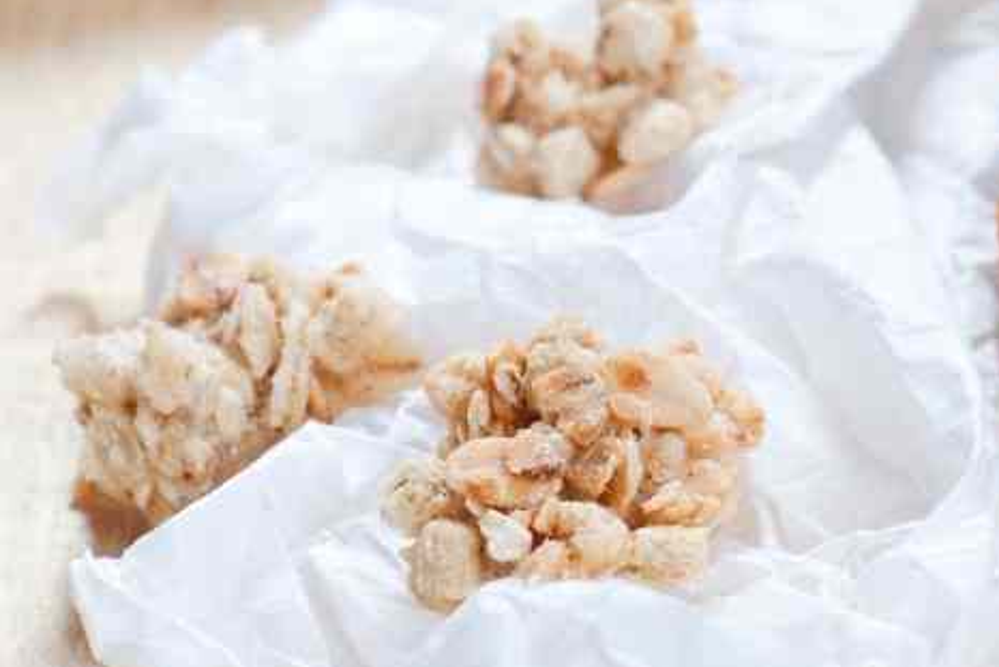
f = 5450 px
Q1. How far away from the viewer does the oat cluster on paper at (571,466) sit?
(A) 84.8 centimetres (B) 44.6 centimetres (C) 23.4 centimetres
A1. (B)

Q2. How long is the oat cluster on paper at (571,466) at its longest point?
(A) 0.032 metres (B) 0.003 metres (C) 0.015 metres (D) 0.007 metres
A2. (A)

